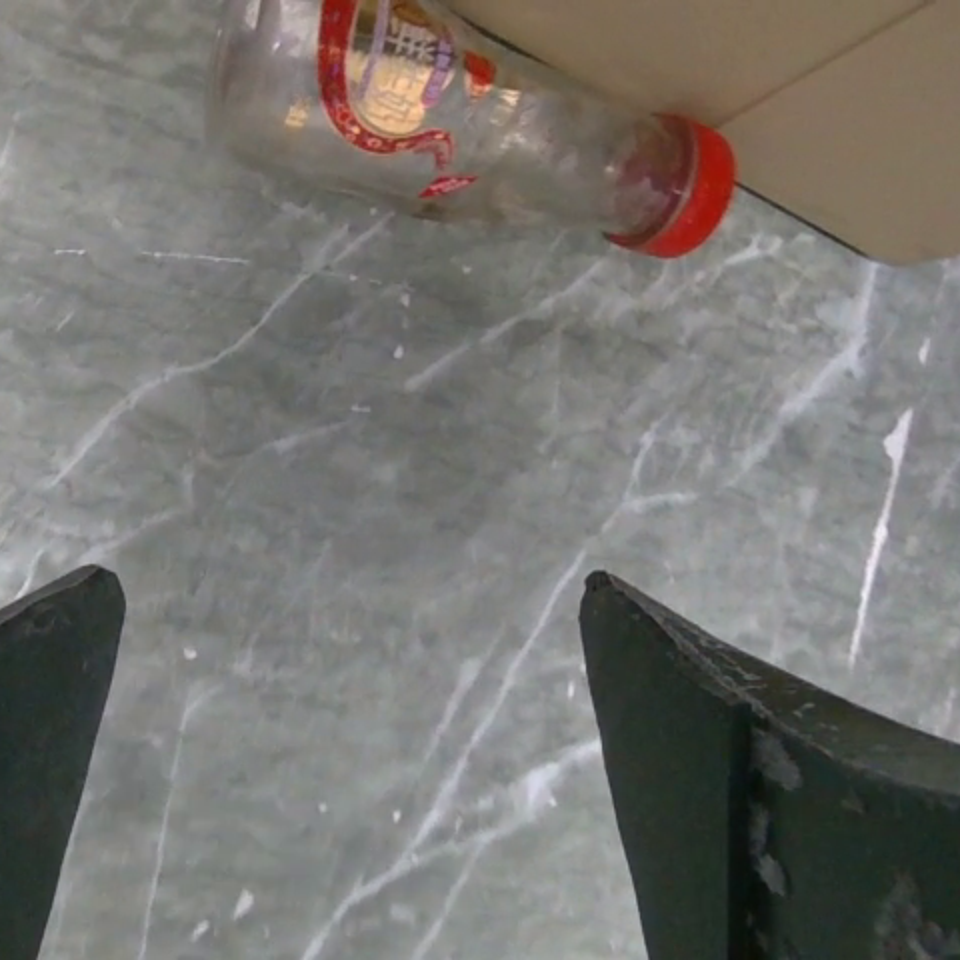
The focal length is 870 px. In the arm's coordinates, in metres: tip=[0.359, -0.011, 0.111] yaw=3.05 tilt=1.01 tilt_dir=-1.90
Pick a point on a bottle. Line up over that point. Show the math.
Bottle: at (377, 101)
Going straight down, the gripper lands at: (239, 574)
Offset right in the picture ≈ 0.016 m
Offset up in the picture ≈ 0.108 m
Picture right, in the arm's axes = (cos(yaw), sin(yaw)) = (cos(3.05), sin(3.05)) = (-0.996, 0.091)
Picture up, in the arm's axes = (-sin(yaw), cos(yaw)) = (-0.091, -0.996)
Move = offset right × picture right + offset up × picture up = 0.016 × (-0.996, 0.091) + 0.108 × (-0.091, -0.996) = (-0.026, -0.106) m
Goal = tip + move = (0.359, -0.011) + (-0.026, -0.106) = (0.333, -0.117) m
Length of the move = √((-0.026)² + (-0.106)²) = 0.109 m
Lined up before the move (within 0.02 m)? 0.109 ≥ 0.02, so no
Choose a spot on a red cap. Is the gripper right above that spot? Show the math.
Red cap: at (677, 239)
Going straight down, the gripper lands at: (239, 574)
Offset right in the picture ≈ 0.121 m
Offset up in the picture ≈ 0.102 m
Picture right, in the arm's axes = (cos(yaw), sin(yaw)) = (cos(3.05), sin(3.05)) = (-0.996, 0.091)
Picture up, in the arm's axes = (-sin(yaw), cos(yaw)) = (-0.091, -0.996)
Move = offset right × picture right + offset up × picture up = 0.121 × (-0.996, 0.091) + 0.102 × (-0.091, -0.996) = (-0.130, -0.091) m
Goal = tip + move = (0.359, -0.011) + (-0.130, -0.091) = (0.229, -0.102) m
Length of the move = √((-0.130)² + (-0.091)²) = 0.159 m
Lined up (within 0.02 m)? 0.159 ≥ 0.02, so no
